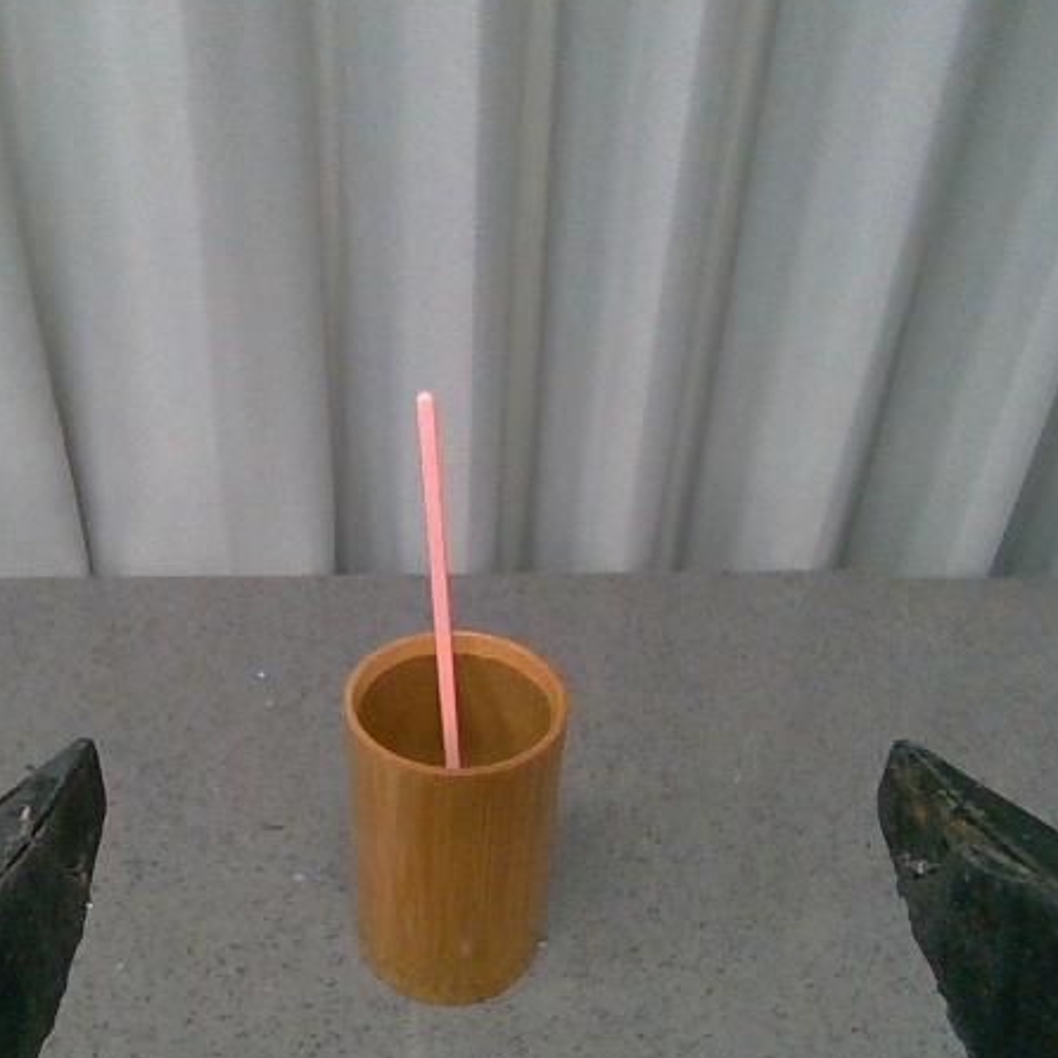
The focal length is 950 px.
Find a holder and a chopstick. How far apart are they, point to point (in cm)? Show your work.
Holder: pixel (456, 812), depth ≈ 32.8 cm
Chopstick: pixel (437, 568), depth ≈ 37.7 cm
Difference in the image plane ≈ 8.4 cm
Depth difference = 37.7 - 32.8 = 4.9 cm
Distance = √(difference in the image plane² + depth difference²) = √(8.4² + 4.9²) = 9.7 cm
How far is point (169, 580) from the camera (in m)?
0.67
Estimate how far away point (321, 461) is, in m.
0.64
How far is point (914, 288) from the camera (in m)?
0.60
